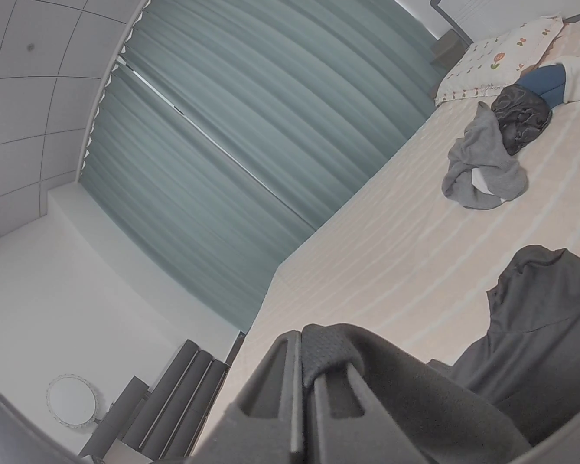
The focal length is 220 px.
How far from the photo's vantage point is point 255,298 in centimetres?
231.5

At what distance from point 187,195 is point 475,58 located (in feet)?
7.466

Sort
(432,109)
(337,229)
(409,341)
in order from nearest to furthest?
(409,341) < (337,229) < (432,109)

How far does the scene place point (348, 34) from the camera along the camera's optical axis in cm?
116.8

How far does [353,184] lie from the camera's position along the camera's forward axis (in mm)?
1613

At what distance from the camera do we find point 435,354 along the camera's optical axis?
11.41 inches

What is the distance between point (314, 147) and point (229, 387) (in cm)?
151.0

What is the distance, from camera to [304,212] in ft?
5.868

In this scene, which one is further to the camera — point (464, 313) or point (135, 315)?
point (135, 315)

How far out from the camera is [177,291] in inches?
94.63

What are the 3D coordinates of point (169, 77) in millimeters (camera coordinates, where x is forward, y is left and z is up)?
(1504, 1029, 1274)

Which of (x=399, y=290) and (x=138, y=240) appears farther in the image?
(x=138, y=240)

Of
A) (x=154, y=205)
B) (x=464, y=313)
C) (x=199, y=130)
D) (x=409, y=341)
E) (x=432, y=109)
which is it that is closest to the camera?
(x=464, y=313)

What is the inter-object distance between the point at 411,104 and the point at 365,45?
0.519m

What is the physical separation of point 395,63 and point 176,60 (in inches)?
67.51

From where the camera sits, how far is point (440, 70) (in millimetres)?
1143

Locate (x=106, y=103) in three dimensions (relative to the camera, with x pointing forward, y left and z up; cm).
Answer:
(170.4, 191.9, 128.4)

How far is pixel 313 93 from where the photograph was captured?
1.391 m

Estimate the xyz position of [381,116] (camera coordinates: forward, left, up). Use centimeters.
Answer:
(136.6, -63.6, 79.8)

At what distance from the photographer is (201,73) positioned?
145.6 cm

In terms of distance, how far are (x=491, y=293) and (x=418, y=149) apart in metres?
0.850

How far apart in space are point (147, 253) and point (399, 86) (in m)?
2.956
